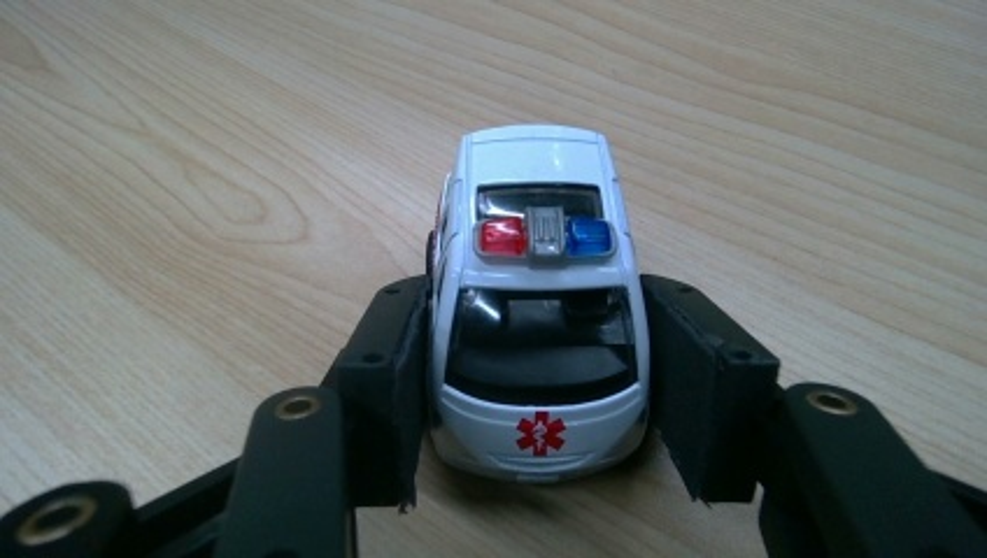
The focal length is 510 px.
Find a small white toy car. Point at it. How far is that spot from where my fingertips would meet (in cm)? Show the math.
Where the fingertips would meet: pixel (532, 318), depth ~ 11.2 cm
Small white toy car: pixel (538, 366), depth ~ 7.6 cm
Ahead = object depth - fingertip depth = 7.6 - 11.2 = -3.6 cm
Right of the fingertips ~ -0.2 cm
Down from the fingertips ~ 0.5 cm
Total distance = sqrt(ahead**2 + right**2 + down**2) = sqrt((-3.6)**2 + (-0.2)**2 + 0.5**2) = 3.6 cm
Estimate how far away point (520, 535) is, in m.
0.093
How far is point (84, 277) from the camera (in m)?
0.122
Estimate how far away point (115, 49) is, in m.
0.168
